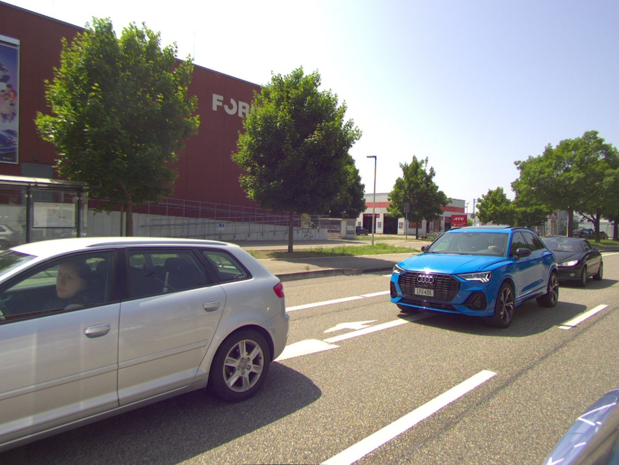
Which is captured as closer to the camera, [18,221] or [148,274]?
[148,274]

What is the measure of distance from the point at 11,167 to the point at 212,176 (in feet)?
40.4

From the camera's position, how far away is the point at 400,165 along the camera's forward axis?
4097 cm

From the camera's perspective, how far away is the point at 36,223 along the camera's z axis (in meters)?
11.2

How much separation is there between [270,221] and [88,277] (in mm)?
29274

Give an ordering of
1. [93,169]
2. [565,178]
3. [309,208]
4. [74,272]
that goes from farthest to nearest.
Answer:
[565,178] → [309,208] → [93,169] → [74,272]

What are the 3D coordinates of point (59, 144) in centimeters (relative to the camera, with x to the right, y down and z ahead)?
(-723, -244, 1058)

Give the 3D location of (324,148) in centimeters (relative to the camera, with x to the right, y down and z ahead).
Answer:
(61, -348, 1653)

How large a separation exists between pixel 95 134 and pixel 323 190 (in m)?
9.37

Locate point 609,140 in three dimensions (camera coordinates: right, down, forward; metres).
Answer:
(28.77, -8.56, 39.15)

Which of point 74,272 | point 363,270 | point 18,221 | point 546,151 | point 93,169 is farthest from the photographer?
point 546,151

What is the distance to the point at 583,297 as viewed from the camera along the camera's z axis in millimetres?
9401

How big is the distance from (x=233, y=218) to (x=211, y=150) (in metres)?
5.24

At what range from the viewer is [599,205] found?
156ft

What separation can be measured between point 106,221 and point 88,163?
12.1 m

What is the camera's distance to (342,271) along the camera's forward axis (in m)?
13.5

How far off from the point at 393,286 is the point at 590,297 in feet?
18.0

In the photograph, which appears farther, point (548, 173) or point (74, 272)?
point (548, 173)

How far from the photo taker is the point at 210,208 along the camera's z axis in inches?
1103

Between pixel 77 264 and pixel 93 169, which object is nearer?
pixel 77 264

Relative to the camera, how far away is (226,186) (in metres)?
28.9

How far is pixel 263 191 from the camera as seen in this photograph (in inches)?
643

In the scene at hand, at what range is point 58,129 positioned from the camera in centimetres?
1091
